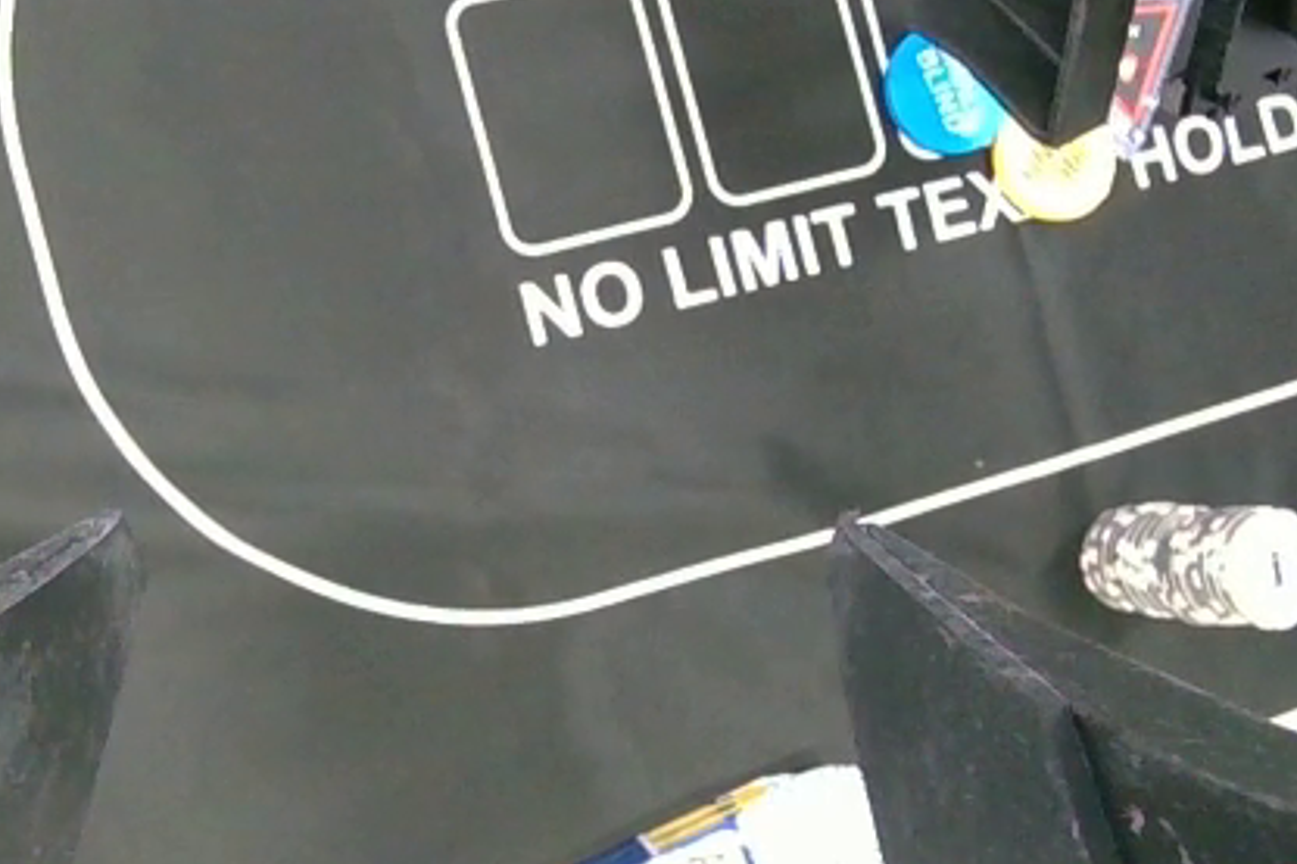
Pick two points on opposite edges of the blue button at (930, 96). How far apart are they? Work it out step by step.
Real size ≈ 4.7 cm
Endpoints: (893, 59), (981, 147)
Size in pixels = √((981 − 893)² + (147 − 59)²) = 124 px
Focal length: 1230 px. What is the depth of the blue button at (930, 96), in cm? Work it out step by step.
Depth = focal length × real size / size in pixels = 1230 × 4.7 / 124 = 46.6 cm
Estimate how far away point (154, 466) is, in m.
0.402
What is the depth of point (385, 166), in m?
0.421
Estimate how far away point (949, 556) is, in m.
0.455
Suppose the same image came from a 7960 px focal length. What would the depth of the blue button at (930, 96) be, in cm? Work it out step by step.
Depth = focal length × real size / size in pixels = 7960 × 4.7 / 124 = 301.7 cm
